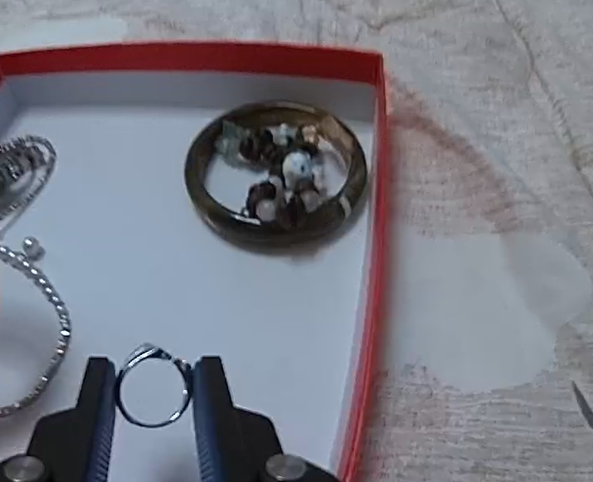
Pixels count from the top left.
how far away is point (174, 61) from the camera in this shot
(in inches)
Roughly 8.9 in

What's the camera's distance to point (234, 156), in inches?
Roughly 8.6 in

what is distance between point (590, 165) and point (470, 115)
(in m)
Roughly 0.062 m

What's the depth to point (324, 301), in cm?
Roughly 18.3 cm

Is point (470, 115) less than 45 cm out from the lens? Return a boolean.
True

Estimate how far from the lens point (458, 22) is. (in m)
Roughly 0.250 m

